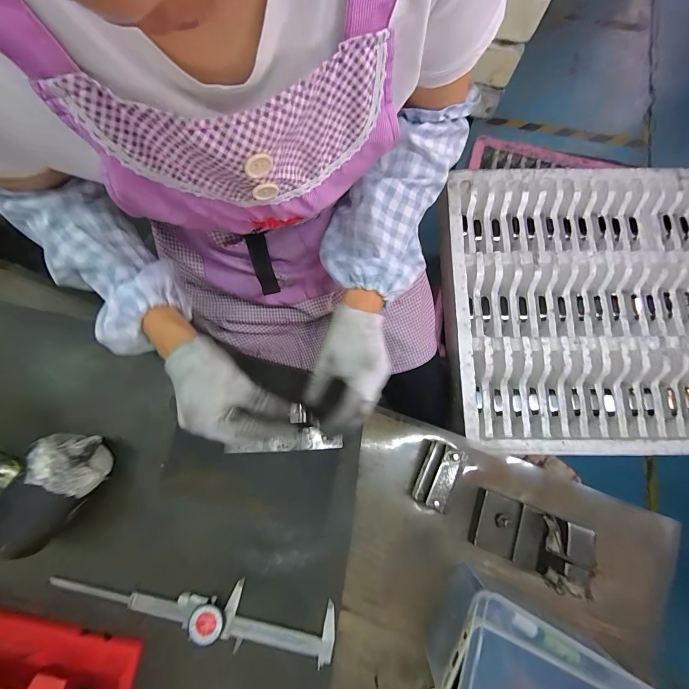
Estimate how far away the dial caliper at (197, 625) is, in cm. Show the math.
Edges: (48, 578), (335, 636)
Real size ≈ 32.4 cm
Apparent size = √((335 - 48)² + (636 - 578)²) = 293 px
Focal length ≈ 330 px
Distance from the camera = focal length · real size / apparent size = 330 · 32.4 / 293 = 36.5 cm
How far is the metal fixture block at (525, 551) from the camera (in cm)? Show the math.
Edges: (471, 519), (595, 569)
Real size ≈ 14.6 cm
Apparent size = √((595 - 471)² + (569 - 519)²) = 134 px
Distance from the camera = focal length · real size / apparent size = 330 · 14.6 / 134 = 36.0 cm
